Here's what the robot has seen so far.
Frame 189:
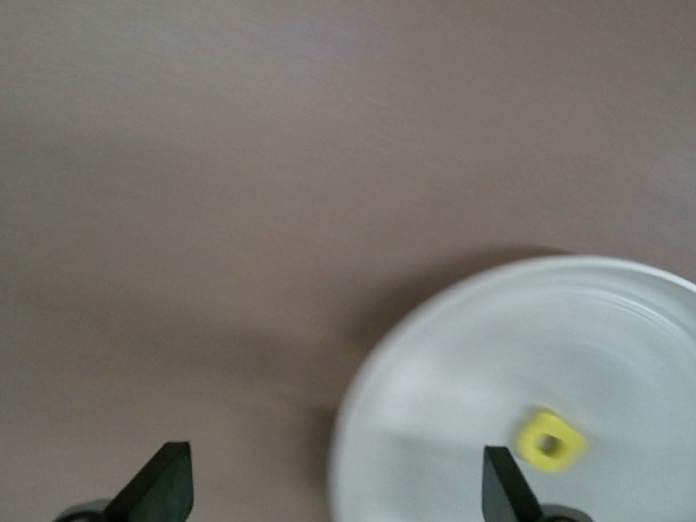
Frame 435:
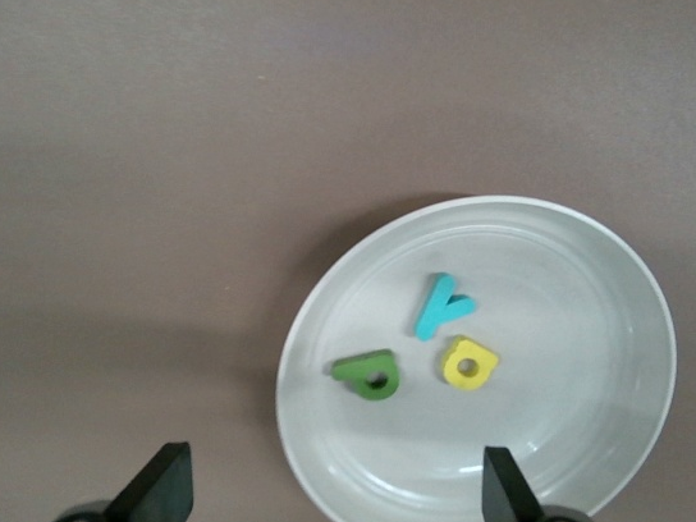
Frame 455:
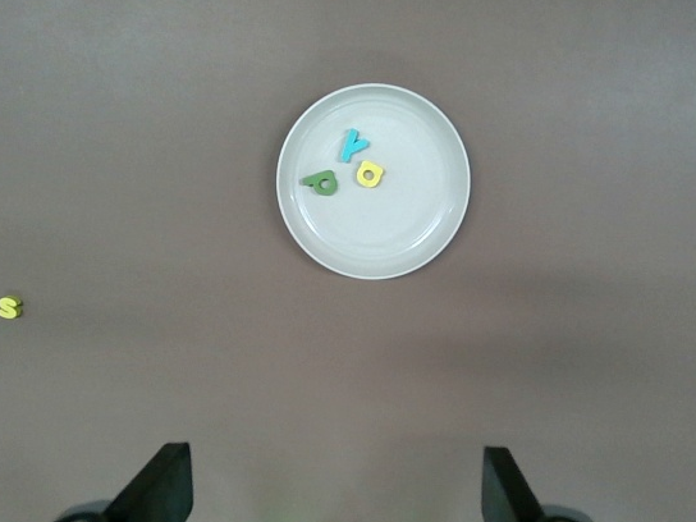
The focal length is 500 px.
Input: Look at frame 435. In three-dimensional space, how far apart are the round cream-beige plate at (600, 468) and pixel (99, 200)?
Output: 291mm or so.
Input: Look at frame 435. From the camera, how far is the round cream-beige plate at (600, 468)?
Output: The depth is 260mm.
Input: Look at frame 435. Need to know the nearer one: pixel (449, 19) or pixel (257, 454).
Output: Looks like pixel (449, 19).
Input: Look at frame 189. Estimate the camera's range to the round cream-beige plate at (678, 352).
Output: Maybe 205mm.
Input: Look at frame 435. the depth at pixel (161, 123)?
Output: Roughly 226mm.
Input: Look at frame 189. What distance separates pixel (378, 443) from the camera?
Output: Its depth is about 223mm.
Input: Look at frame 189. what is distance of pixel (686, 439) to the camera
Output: Estimated at 214mm.
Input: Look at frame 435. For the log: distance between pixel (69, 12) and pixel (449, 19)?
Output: Roughly 161mm in a straight line.
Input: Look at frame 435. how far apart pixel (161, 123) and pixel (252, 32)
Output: ~56mm
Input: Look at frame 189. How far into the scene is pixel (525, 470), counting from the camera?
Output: It's 225mm away.
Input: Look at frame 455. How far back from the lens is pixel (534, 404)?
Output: Estimated at 591mm.
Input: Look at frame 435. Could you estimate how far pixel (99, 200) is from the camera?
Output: Approximately 232mm.
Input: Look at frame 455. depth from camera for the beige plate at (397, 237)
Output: Around 541mm.
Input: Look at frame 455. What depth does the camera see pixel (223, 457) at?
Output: 615mm or so.
